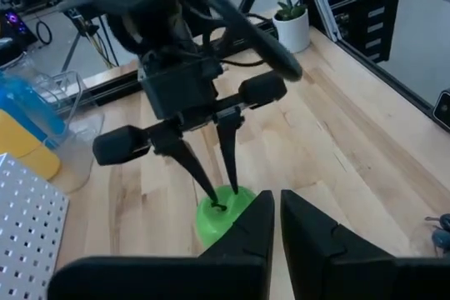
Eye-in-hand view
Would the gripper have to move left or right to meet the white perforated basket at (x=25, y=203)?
Hmm, left.
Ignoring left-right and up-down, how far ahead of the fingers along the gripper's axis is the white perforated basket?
I'd say 222 mm.
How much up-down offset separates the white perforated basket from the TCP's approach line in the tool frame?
Shift 136 mm down to line up.
